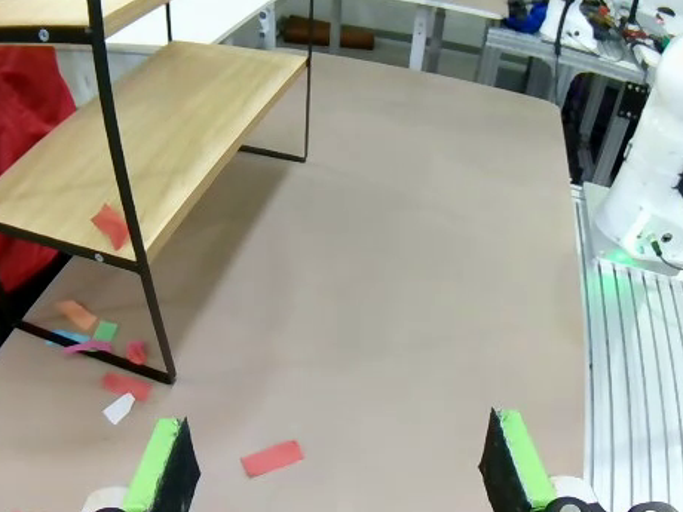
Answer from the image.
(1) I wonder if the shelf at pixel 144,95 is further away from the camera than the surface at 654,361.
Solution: nope
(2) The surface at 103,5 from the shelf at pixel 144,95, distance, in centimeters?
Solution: 29.6 cm
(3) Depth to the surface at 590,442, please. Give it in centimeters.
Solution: 61.9 cm
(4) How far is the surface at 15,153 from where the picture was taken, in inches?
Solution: 24.1 in
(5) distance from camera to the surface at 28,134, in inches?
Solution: 24.9 in
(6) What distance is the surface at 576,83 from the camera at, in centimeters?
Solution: 228.6 cm
